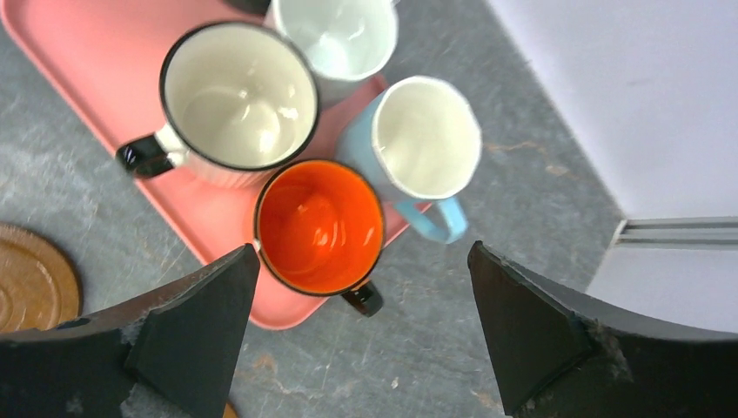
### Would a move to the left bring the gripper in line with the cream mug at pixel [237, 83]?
Yes

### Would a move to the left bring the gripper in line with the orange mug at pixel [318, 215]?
Yes

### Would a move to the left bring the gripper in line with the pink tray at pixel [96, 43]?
Yes

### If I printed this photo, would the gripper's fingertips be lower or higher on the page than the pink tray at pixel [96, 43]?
Lower

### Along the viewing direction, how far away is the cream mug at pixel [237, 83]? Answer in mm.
287 mm

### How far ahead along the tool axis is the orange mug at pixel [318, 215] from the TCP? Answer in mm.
120 mm

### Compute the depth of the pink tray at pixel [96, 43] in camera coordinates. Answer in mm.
266 mm

